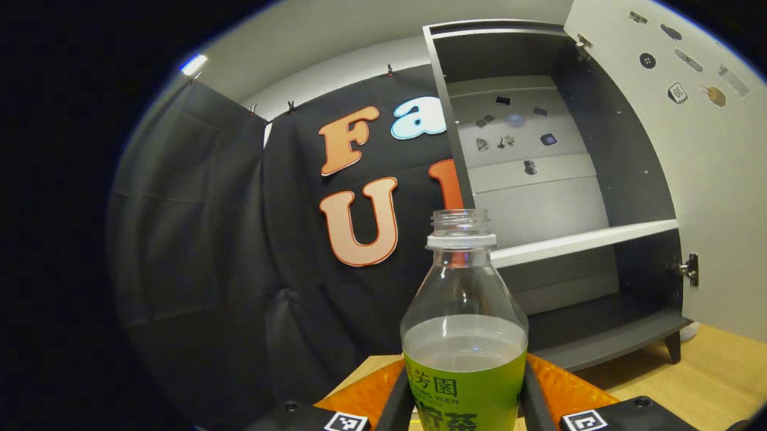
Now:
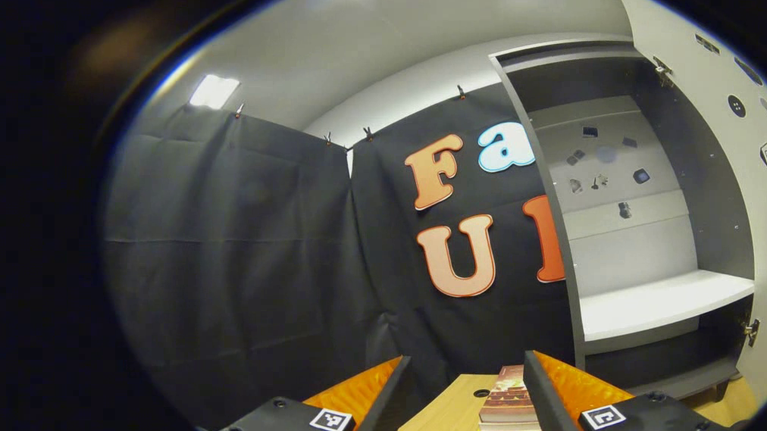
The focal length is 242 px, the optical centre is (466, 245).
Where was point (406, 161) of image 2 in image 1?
[321, 131]
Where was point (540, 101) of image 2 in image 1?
[461, 73]
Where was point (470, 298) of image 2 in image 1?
[371, 266]
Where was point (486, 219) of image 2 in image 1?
[391, 181]
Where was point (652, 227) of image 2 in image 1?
[557, 185]
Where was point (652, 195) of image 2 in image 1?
[559, 155]
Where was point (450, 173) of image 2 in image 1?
[361, 141]
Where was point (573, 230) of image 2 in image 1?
[477, 184]
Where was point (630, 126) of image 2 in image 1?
[543, 98]
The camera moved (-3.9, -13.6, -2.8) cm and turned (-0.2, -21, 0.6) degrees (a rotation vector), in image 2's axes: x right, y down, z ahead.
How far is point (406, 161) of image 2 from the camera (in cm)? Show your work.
Match in image 1: (321, 131)
Lens distortion: too large to triangulate
Estimated depth ≈ 99.4 cm
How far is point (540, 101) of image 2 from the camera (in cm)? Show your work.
Match in image 1: (461, 73)
Lens distortion: too large to triangulate
Estimated depth ≈ 54.8 cm
